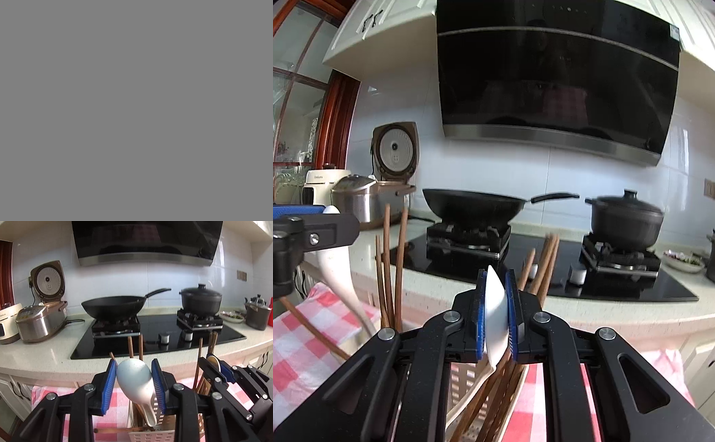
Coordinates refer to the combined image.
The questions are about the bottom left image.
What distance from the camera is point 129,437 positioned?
23.9 cm

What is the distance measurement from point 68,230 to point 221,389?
1.091 metres

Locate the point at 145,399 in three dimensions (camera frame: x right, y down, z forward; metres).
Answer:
(0.009, 0.065, 0.111)

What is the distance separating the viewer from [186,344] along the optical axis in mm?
473

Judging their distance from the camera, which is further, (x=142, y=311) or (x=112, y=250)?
(x=142, y=311)

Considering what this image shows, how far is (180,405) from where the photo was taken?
6.3cm

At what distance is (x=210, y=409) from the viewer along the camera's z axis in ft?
0.197

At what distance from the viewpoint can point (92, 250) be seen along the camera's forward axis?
23.77 inches

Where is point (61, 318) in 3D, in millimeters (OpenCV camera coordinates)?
(-433, -77, 665)

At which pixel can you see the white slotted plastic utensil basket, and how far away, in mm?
(151, 438), 155 mm

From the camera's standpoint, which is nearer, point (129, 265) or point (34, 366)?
point (34, 366)

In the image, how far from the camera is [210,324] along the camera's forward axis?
593 mm

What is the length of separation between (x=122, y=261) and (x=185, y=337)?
24.72 inches

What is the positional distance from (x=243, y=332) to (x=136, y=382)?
2.429 ft

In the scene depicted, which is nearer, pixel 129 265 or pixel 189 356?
pixel 189 356

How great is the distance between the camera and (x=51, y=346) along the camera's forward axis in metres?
0.497

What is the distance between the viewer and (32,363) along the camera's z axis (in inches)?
14.58

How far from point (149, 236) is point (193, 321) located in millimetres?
526
